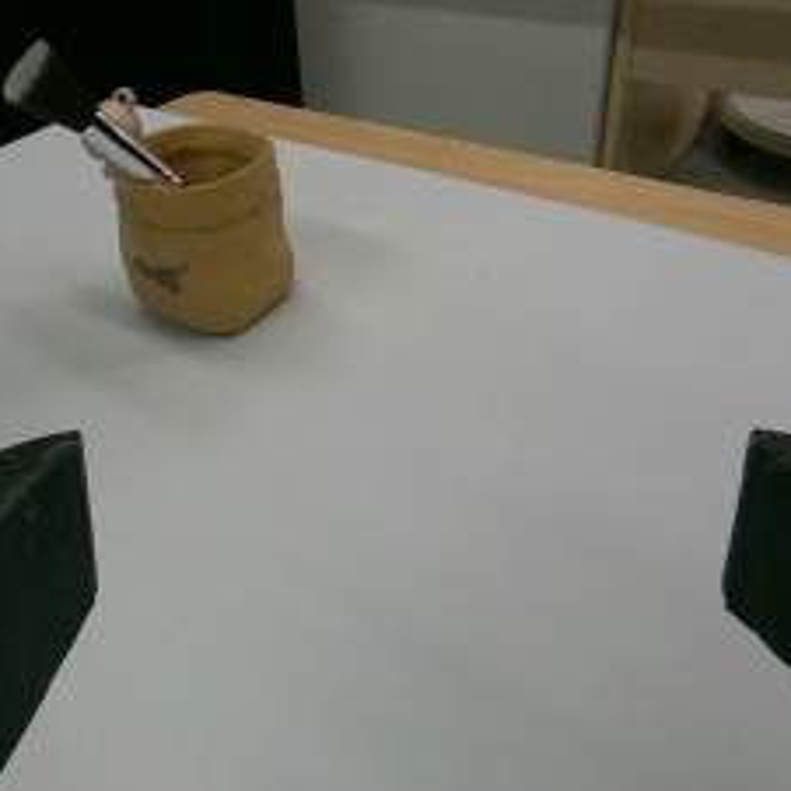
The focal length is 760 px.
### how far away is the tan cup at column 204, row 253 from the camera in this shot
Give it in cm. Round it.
Around 34 cm

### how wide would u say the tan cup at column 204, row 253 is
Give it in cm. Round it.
Around 8 cm

